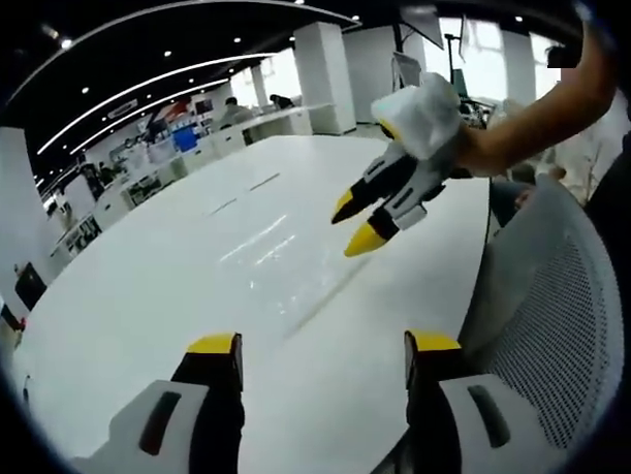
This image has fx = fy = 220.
Prompt: depth of the spot at pixel <324, 161>
Use cm. No need to be exact. Digits only.
Response: 69

Prompt: Along the viewing direction, how far away is the spot at pixel <352, 370> (cm)? No need to be exact. Digits only.
Response: 19

Prompt: the spot at pixel <167, 106> vs the spot at pixel <259, 312>, which is further away
Response: spot at pixel <167, 106>

Prompt: Looking at this photo, is the spot at pixel <332, 190> farther from the camera than the spot at pixel <235, 81>? (Y/N)
Response: N

Prompt: depth from camera for the spot at pixel <185, 84>
Use cm. No need to be exact. Digits only.
Response: 441

